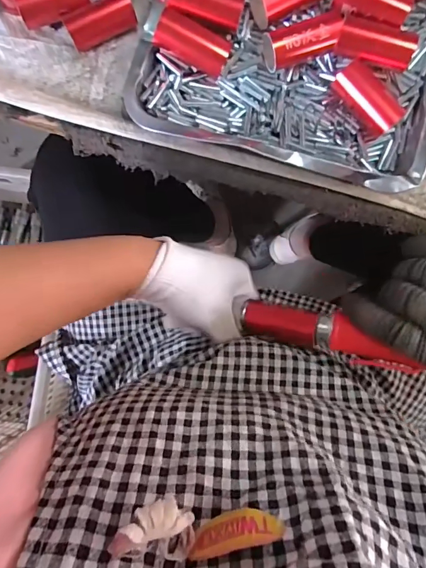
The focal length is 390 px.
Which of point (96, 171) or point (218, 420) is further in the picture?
point (96, 171)

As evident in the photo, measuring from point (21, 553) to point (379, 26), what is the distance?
412 mm

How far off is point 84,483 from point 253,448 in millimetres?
88

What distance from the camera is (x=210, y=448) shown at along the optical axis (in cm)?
21.6

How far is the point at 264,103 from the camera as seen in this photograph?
1.102 ft

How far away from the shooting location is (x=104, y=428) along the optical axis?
0.23m

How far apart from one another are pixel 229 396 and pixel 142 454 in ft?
0.23

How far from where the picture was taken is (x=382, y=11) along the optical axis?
0.31 m

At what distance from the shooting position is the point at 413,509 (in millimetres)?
208

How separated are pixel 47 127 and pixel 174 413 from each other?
278 mm

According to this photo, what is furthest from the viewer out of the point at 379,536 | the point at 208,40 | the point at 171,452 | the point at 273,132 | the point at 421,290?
the point at 273,132

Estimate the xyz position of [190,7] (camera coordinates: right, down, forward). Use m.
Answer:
(-0.018, -0.222, 0.305)

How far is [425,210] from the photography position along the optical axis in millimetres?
344

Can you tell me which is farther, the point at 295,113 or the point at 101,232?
the point at 101,232

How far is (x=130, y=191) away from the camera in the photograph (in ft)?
1.77

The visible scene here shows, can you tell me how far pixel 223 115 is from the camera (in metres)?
0.34

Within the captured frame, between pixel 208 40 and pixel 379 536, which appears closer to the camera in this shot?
pixel 379 536

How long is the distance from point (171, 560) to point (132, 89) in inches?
12.55

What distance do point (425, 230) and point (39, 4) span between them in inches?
15.26

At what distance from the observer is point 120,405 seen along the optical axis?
24.8 centimetres

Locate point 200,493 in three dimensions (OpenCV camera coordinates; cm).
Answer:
(-0.6, 10.1, 19.4)

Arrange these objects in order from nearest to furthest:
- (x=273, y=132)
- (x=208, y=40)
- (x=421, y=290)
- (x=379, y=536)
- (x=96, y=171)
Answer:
(x=379, y=536) → (x=421, y=290) → (x=208, y=40) → (x=273, y=132) → (x=96, y=171)

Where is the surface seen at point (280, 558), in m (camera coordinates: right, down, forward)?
(0.027, 0.112, 0.165)
